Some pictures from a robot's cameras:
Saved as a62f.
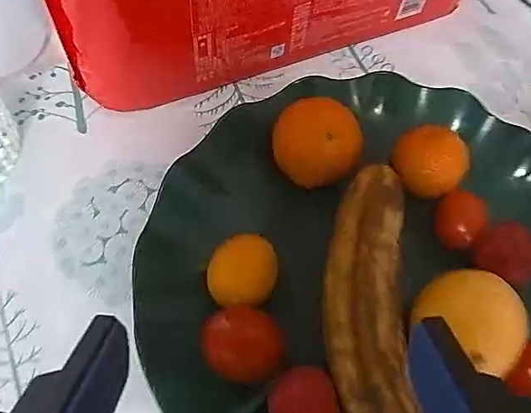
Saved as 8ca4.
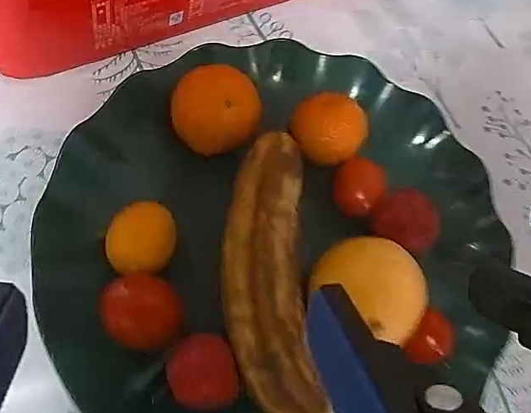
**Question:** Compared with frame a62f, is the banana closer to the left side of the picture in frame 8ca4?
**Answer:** yes

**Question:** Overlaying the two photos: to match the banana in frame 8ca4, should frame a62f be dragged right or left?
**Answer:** left

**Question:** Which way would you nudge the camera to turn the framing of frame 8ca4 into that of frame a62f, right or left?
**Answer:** left

